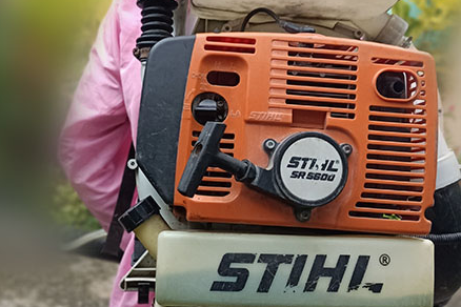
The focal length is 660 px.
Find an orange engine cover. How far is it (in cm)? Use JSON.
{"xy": [316, 104], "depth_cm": 79.7}
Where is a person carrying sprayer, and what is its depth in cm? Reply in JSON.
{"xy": [249, 175], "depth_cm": 77.1}
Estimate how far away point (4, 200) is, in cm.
92.9
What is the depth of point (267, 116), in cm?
78.7
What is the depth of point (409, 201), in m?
0.83
